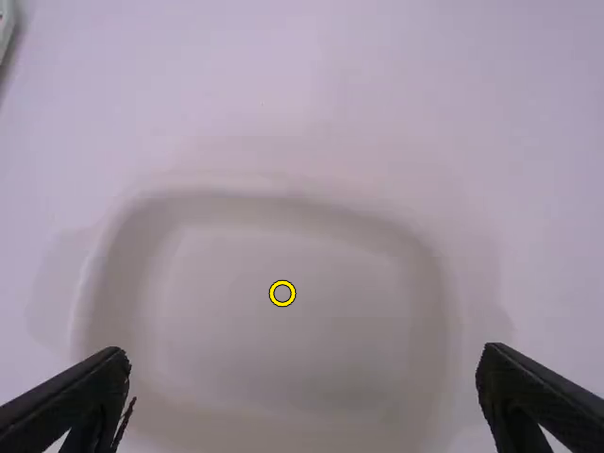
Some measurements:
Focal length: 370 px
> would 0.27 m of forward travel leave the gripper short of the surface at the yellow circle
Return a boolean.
False
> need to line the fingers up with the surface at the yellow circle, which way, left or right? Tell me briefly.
Left, I think.
